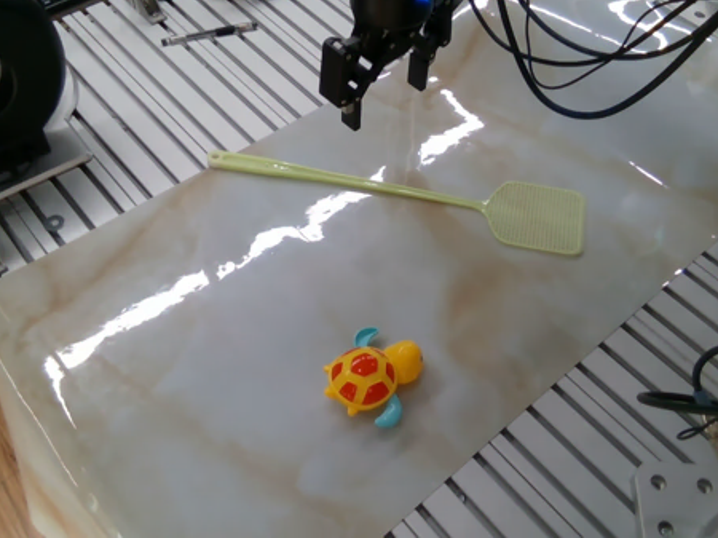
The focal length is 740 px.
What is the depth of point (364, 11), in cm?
63.0
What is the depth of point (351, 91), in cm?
68.0
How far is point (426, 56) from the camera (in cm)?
72.3
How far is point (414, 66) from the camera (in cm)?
74.8
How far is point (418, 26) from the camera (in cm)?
68.5
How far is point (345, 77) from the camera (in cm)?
65.6
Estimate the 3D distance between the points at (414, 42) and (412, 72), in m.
0.075
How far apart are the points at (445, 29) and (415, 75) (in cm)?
5.9
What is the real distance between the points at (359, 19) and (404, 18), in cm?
4.1
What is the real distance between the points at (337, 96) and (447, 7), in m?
0.139
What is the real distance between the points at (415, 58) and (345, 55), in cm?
12.5
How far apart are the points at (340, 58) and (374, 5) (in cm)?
5.2
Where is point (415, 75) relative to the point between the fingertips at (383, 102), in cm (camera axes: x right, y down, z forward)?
3.3, -2.9, 0.9
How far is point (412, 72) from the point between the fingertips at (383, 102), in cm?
4.5
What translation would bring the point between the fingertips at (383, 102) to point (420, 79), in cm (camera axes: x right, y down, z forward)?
3.7, -2.5, 0.5
